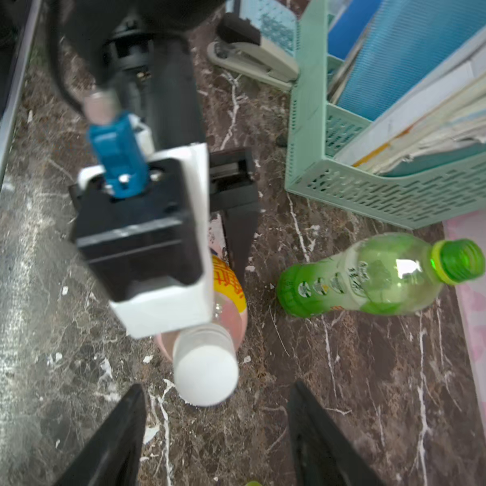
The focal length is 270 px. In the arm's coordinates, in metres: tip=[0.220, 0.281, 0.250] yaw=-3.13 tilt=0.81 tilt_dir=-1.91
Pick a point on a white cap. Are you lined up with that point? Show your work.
White cap: at (206, 375)
Spot straight below the gripper: (198, 385)
Offset right in the image ≈ 0.003 m
Offset up in the image ≈ 0.003 m
Image right, in the arm's axes = (cos(yaw), sin(yaw)) = (cos(-3.13), sin(-3.13)) = (-1.000, -0.012)
Image up, in the arm's axes = (-sin(yaw), cos(yaw)) = (0.012, -1.000)
Move = offset right × image right + offset up × image up = 0.003 × (-1.000, -0.012) + 0.003 × (0.012, -1.000) = (-0.003, -0.003) m
New position = tip + move = (0.220, 0.281) + (-0.003, -0.003) = (0.217, 0.278) m
Length of the move = √((-0.003)² + (-0.003)²) = 0.004 m
Lined up (within 0.02 m)? 0.004 < 0.02, so yes
